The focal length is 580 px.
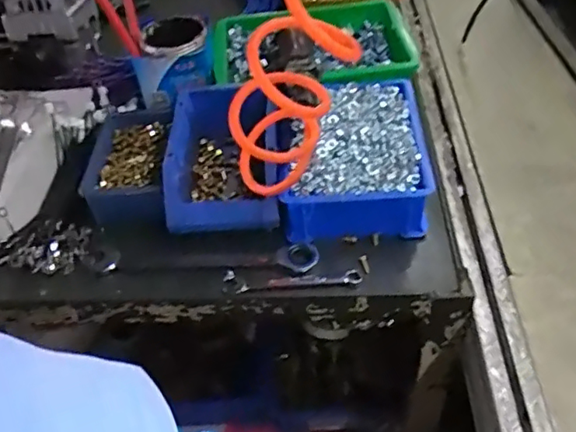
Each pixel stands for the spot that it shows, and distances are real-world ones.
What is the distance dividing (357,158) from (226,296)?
0.185 m

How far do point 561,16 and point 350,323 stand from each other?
599mm

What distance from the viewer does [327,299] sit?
54.3 centimetres

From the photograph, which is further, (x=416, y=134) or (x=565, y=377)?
(x=416, y=134)

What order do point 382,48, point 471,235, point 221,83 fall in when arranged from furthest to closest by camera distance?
point 382,48
point 221,83
point 471,235

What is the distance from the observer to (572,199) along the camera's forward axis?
0.622 m

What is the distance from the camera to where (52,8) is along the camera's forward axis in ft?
2.646

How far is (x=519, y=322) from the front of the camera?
1.723 ft

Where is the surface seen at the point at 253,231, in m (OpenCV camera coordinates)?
(-0.035, 0.016, 0.597)

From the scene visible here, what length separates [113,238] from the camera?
60.7 centimetres

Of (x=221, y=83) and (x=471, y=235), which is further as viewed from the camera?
(x=221, y=83)

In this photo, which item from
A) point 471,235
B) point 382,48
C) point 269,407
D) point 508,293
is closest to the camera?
point 508,293

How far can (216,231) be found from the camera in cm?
59.0

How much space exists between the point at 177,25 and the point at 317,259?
0.365 meters

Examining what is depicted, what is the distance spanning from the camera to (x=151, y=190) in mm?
600

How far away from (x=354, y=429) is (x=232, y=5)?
0.704 m

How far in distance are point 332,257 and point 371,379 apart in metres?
0.329

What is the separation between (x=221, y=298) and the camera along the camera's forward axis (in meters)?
0.545

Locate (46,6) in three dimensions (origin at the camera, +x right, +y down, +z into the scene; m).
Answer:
(-0.331, -0.287, 0.798)

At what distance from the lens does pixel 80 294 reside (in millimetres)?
570

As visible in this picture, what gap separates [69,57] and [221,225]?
1.341 ft

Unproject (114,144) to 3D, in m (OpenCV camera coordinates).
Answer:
(-0.204, -0.084, 0.686)

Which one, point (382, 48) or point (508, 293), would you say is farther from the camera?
point (382, 48)
